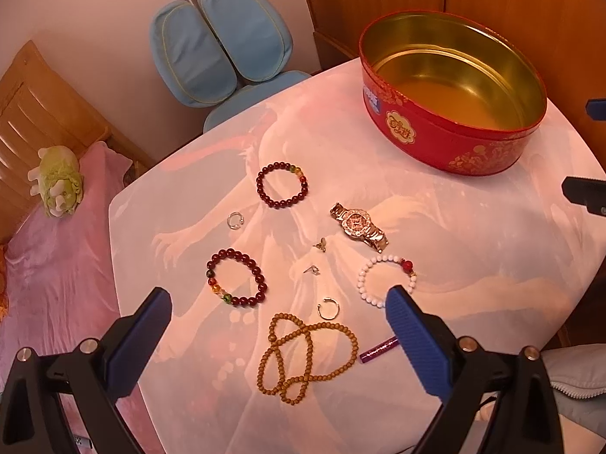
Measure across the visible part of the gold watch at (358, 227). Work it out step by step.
Real span ≈ 3.1 cm
Edge pixels: (353, 238), (367, 212)
Apparent span = √((367 - 353)² + (238 - 212)²) = 30 px
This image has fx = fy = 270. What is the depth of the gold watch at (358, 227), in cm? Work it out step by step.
Distance from the camera = focal length · real span / apparent span = 270 · 3.1 / 30 = 27.9 cm
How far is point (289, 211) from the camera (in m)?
0.30
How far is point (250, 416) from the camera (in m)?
0.22
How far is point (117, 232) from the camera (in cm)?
37.7
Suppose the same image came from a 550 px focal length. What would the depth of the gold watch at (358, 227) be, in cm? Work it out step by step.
Distance from the camera = focal length · real span / apparent span = 550 · 3.1 / 30 = 56.8 cm
